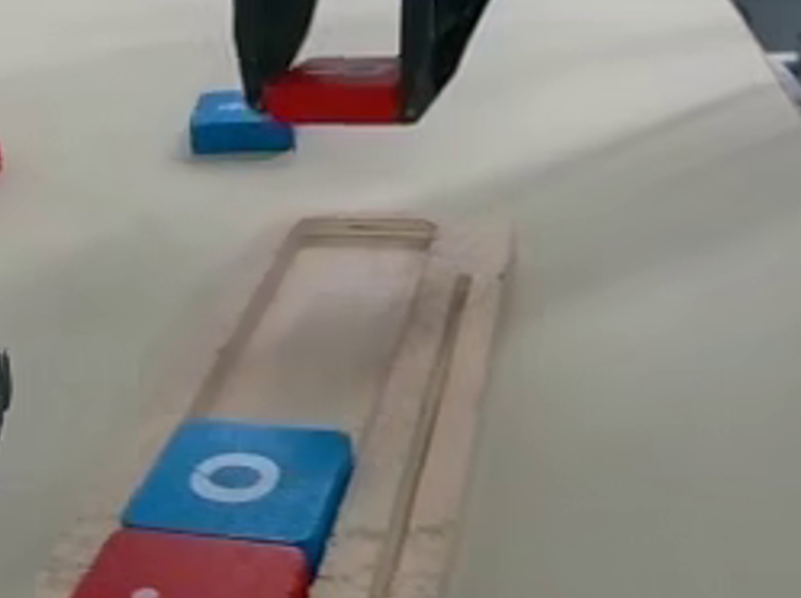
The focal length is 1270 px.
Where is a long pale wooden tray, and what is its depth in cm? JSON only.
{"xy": [361, 332], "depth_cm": 25.1}
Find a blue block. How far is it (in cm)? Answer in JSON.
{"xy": [268, 483], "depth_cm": 19.5}
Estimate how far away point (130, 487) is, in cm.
20.2
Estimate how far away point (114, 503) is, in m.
0.20
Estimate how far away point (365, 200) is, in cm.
30.6
